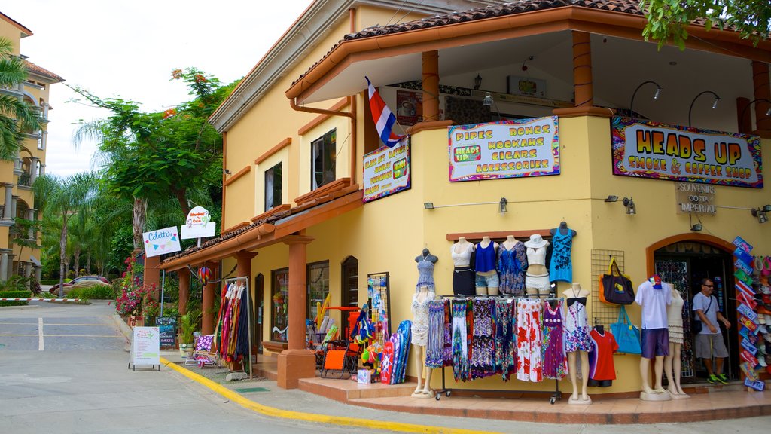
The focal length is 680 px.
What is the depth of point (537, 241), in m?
10.203
